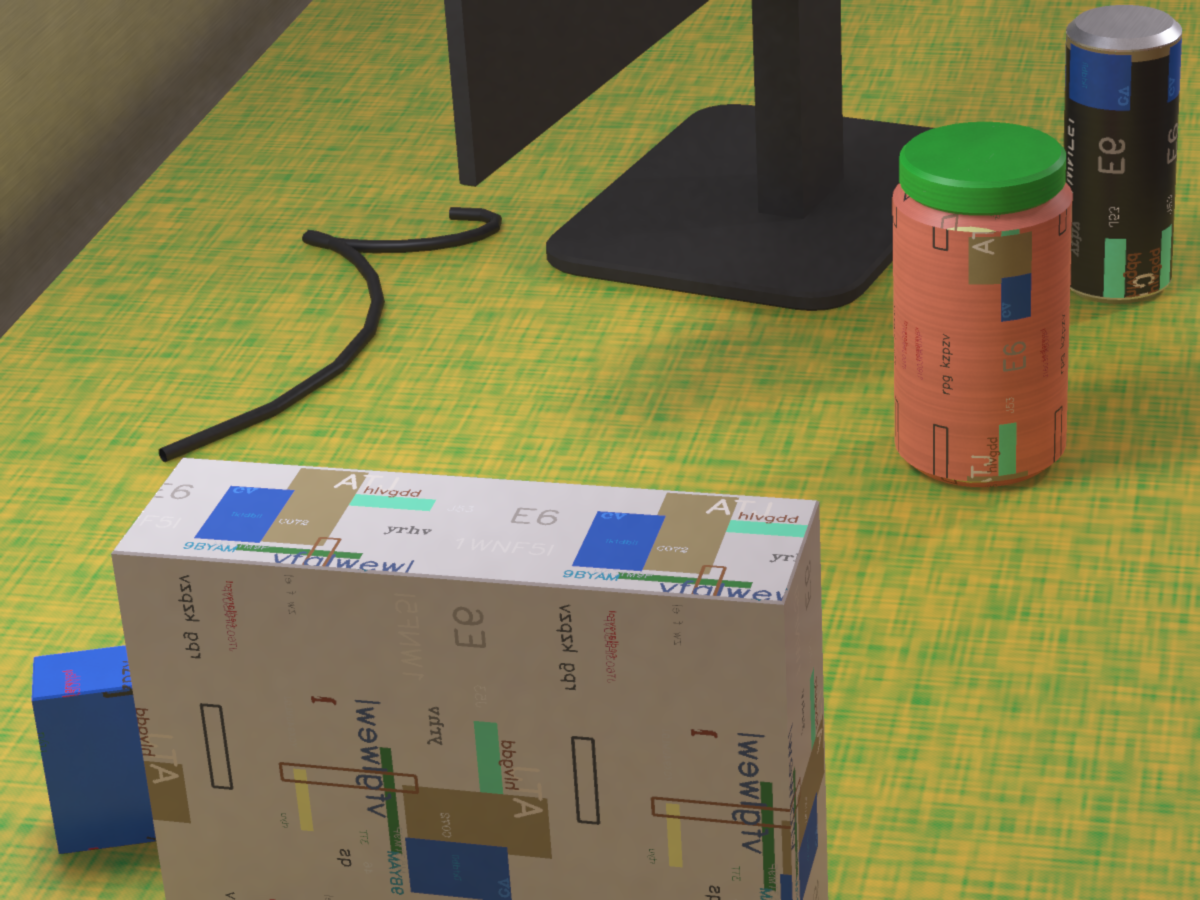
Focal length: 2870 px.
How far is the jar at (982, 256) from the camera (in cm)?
120.6
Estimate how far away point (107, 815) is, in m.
1.022
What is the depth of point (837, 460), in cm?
125.3
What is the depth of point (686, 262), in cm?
142.0
